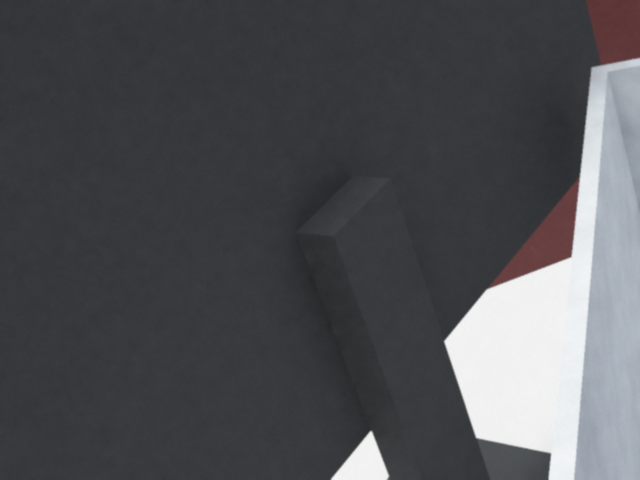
The depth of the point at (628, 218) is 34 inches.
The Euclidean distance from the point at (623, 379) to the point at (202, 202) measures 10 inches.
Taking depth into account, the point at (547, 47) and the point at (422, 256) are 7 inches apart.
